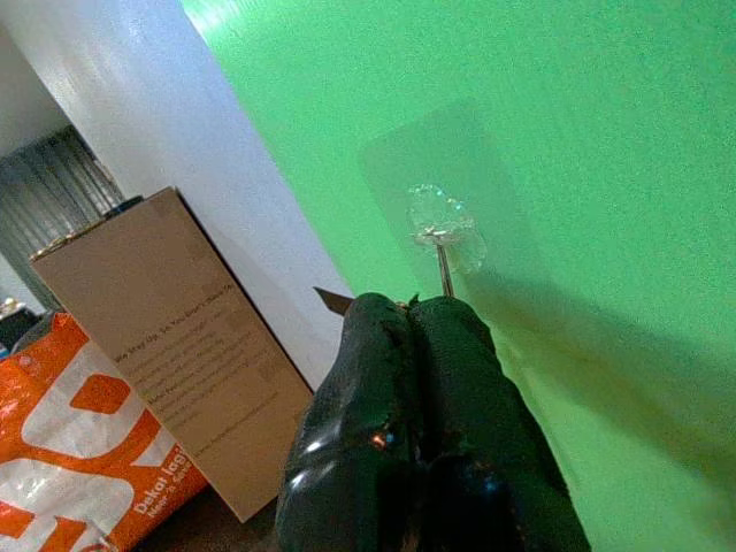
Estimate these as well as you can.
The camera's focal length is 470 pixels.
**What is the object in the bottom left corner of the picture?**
An orange and white bag

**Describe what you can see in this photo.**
A dark gripper reaches toward a bright green surface, where a clear patch with a thin metal piece is attached. To the left are a pale wall, a brown cardboard box with printed text, and an orange and white bag. A grey curtain hangs in the background.

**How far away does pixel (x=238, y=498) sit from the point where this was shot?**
Roughly 23 inches.

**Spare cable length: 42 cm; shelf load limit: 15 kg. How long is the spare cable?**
The spare cable is 42 cm long.

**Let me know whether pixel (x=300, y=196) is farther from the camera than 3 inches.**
Yes.

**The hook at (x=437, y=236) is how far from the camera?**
Roughly 5 inches.

